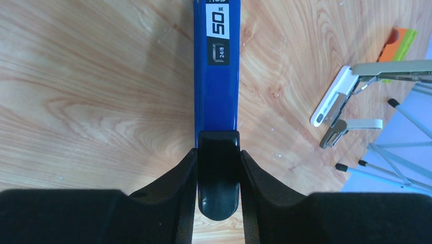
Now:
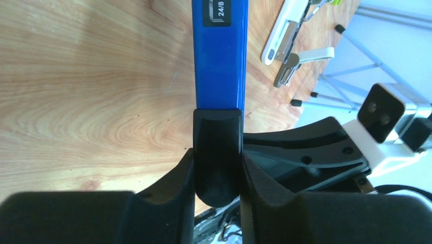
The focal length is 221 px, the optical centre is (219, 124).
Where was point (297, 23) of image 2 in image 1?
[346, 95]
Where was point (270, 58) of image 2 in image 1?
[318, 121]
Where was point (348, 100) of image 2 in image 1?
[401, 174]
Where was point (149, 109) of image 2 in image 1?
hidden
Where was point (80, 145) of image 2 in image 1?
[168, 162]
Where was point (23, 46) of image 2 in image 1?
[164, 93]
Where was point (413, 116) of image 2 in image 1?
out of view
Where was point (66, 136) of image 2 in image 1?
[163, 153]
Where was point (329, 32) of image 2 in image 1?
[381, 105]
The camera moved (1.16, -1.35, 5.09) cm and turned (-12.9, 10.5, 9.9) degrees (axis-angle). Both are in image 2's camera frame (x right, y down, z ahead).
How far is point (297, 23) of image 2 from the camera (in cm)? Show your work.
Match in image 1: (346, 95)
Lens distortion: small
Corrected for the turn = (346, 95) rotated by (12.9, -10.5, -9.9) degrees = (292, 29)
Parallax in y = 29 - 23 = 6 px, too small to triangulate
Depth by eye: about 28.9 cm
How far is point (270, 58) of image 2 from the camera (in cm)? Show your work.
Match in image 1: (318, 121)
Lens distortion: small
Corrected for the turn = (318, 121) rotated by (12.9, -10.5, -9.9) degrees = (269, 59)
Parallax in x = 269 - 270 = -1 px, too small to triangulate
Depth by eye: about 31.1 cm
